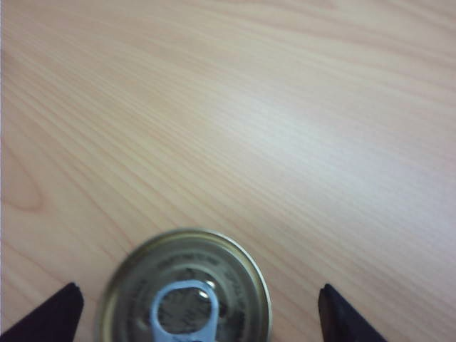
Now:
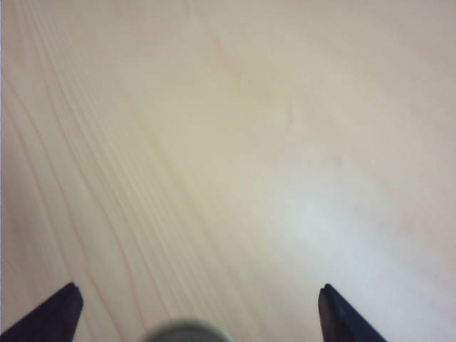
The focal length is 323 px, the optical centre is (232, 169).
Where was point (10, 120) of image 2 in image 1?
out of view
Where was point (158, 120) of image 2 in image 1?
out of view
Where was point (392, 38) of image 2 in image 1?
out of view
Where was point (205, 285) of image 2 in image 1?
out of view
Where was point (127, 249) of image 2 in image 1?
out of view
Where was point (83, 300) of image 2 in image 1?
on the gripper
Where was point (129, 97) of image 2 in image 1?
out of view
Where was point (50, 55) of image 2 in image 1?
out of view
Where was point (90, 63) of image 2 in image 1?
out of view
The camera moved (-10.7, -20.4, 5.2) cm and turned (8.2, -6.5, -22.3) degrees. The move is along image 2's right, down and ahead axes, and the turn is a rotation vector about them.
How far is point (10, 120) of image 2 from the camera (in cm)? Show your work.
Same point in image 1: out of view, so can't triangulate
Depth by eye ≈ 32.0 cm
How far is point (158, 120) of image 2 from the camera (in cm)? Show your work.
Same point in image 1: out of view, so can't triangulate
Depth by eye ≈ 32.0 cm
